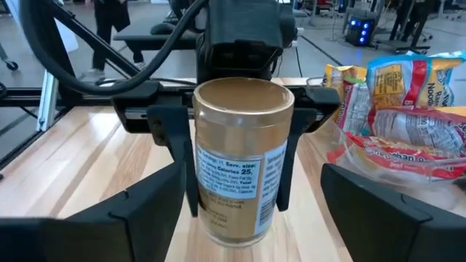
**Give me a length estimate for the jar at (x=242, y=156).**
11.6 centimetres.

